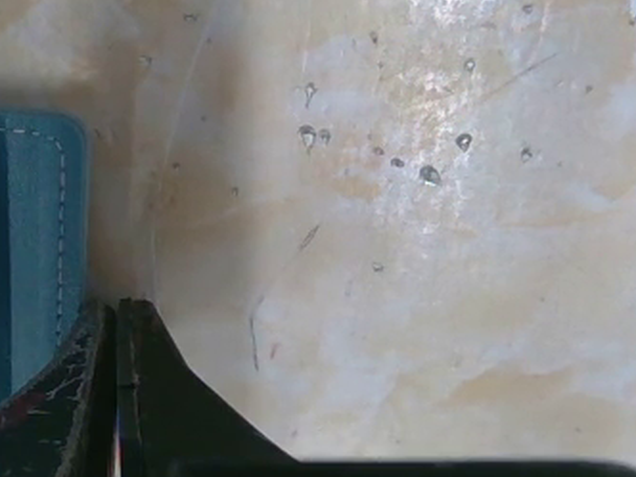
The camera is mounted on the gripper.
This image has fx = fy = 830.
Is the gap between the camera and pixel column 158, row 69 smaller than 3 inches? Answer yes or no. No
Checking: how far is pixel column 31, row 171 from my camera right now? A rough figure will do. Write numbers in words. Five inches
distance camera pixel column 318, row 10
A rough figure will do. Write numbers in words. Five inches
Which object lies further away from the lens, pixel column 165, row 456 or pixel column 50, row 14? Pixel column 50, row 14
